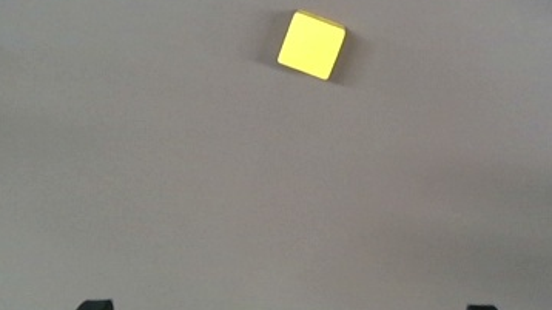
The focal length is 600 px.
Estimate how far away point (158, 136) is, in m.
0.61
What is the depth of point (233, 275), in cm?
64.3
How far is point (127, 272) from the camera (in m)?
0.65
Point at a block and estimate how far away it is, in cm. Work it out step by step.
Position in the image: (312, 42)
Opposite edges: (302, 72), (321, 18)
Size in the image = √((321 − 302)² + (72 − 18)²) = 57 px
True size ≈ 5.2 cm
Depth = focal length × true size ÷ size in the image = 600 × 5.2 ÷ 57 = 54.7 cm
